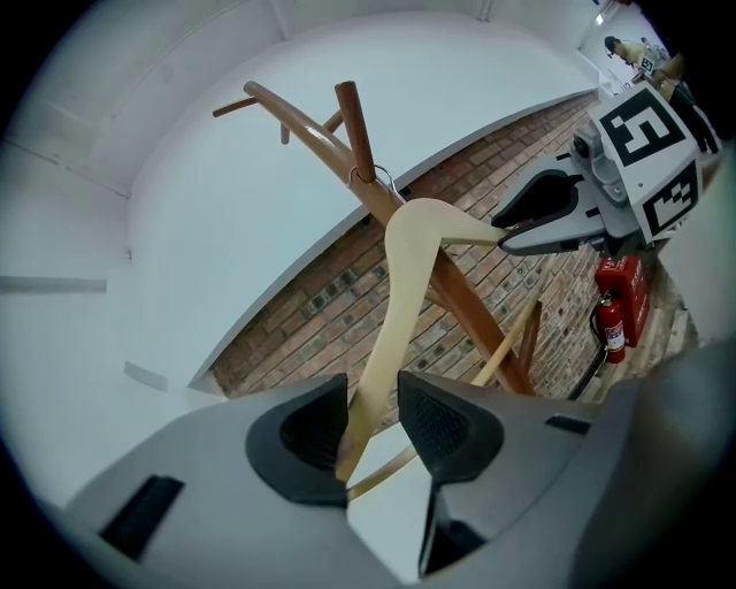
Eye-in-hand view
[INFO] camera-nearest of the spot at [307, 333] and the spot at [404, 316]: the spot at [404, 316]
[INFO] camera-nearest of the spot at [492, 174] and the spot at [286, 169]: the spot at [286, 169]
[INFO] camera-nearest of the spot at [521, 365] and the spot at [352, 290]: the spot at [521, 365]
